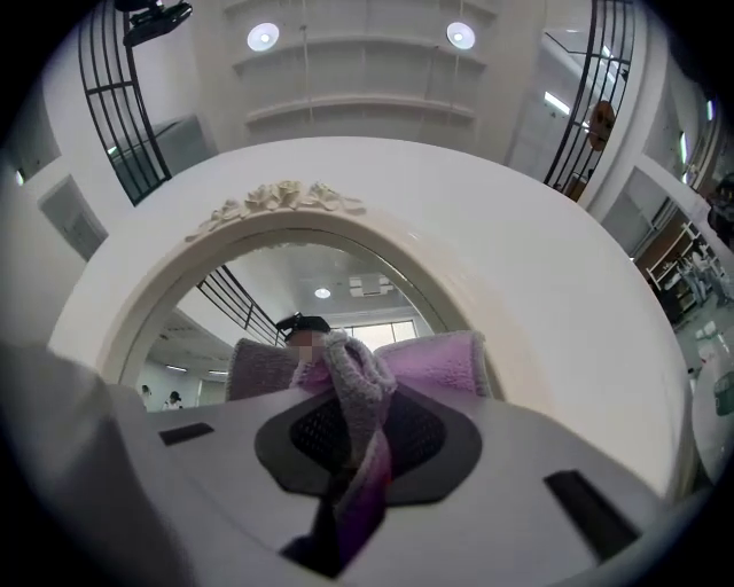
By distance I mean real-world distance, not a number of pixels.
straight-line distance point 365,225 to point 371,204: 4.6cm
point 422,242 depth from viewpoint: 18.5cm
point 265,385 z distance from camera: 9.7cm
camera depth of point 371,204: 23.0cm
viewer distance to point 354,226: 21.9cm
distance from point 305,202 to point 422,242: 18.2cm
point 315,243 depth estimate: 27.5cm
